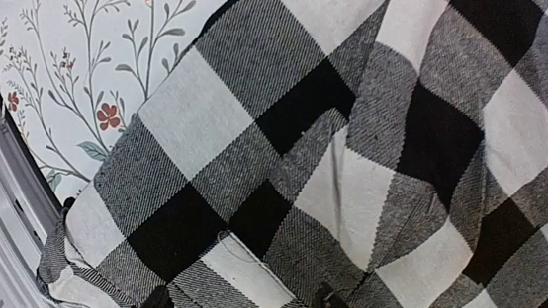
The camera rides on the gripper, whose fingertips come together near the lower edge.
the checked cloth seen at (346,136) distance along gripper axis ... 1.5 in
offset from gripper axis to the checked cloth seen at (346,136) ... right: 1.5 in; up: 1.4 in
